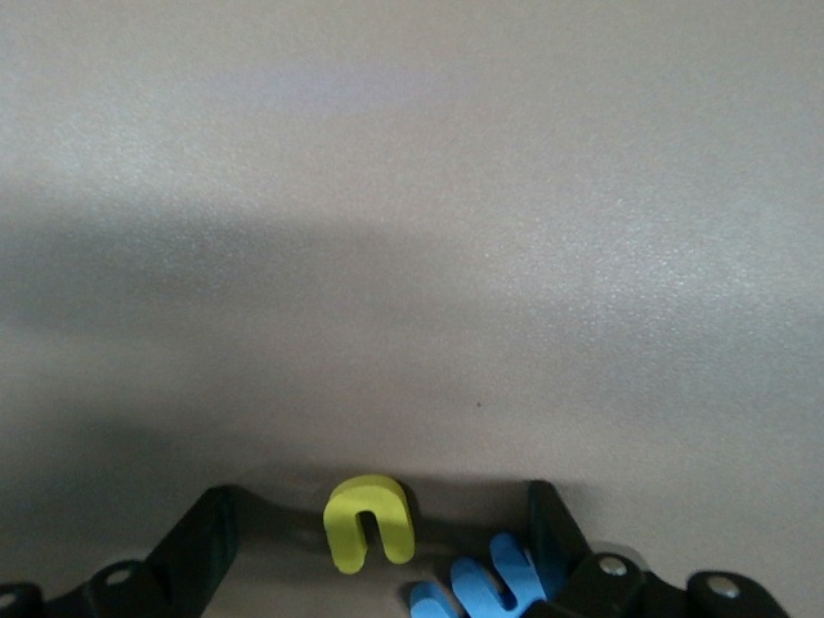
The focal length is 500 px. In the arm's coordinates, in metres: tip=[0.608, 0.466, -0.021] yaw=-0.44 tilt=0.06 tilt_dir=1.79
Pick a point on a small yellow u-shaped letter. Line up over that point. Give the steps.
Small yellow u-shaped letter: pixel (376, 495)
Where the gripper would land: (382, 492)
Offset right in the picture ≈ 0.001 m
Offset up in the picture ≈ 0.010 m
Picture right, in the arm's axes = (cos(yaw), sin(yaw)) = (cos(-0.44), sin(-0.44)) = (0.905, -0.426)
Picture up, in the arm's axes = (-sin(yaw), cos(yaw)) = (0.426, 0.905)
Move = offset right × picture right + offset up × picture up = 0.001 × (0.905, -0.426) + 0.010 × (0.426, 0.905) = (0.005, 0.009) m
New position = tip + move = (0.608, 0.466) + (0.005, 0.009) = (0.613, 0.475) m
Length of the move = √(0.005² + 0.009²) = 0.010 m
Already lined up (within 0.02 m)? 0.010 < 0.02, so yes
